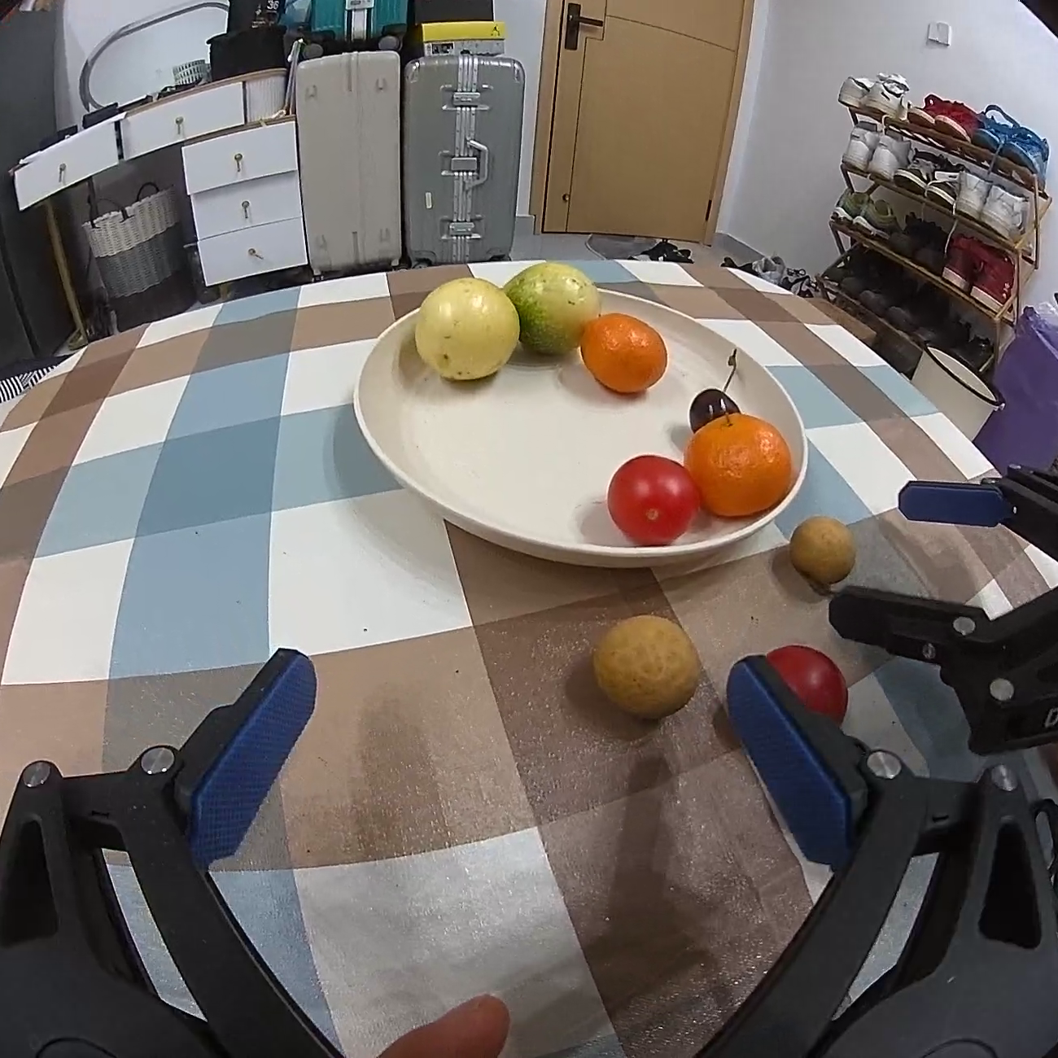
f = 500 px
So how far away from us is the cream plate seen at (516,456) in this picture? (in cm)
The depth is 24.5 centimetres.
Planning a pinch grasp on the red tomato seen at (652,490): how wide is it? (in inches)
1.5 inches or so.
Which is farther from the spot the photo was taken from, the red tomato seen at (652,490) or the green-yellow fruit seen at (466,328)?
the green-yellow fruit
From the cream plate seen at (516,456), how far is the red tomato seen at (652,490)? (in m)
About 0.077 metres apart.
